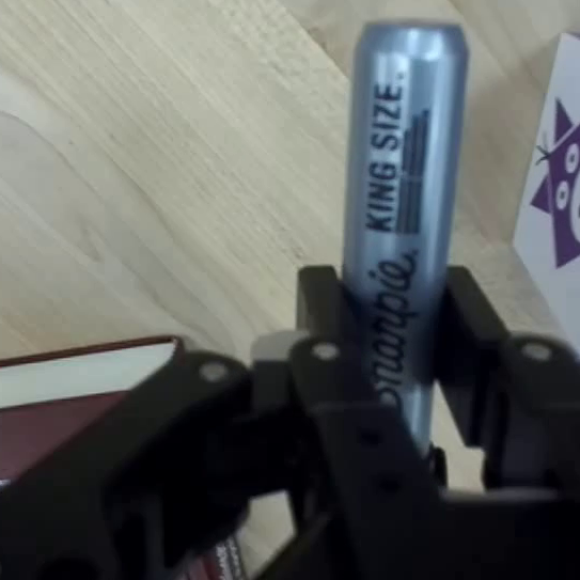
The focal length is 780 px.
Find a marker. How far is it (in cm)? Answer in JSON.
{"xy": [409, 71], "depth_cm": 14.1}
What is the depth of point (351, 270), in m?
0.159
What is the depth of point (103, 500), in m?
0.092
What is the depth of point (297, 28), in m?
0.270
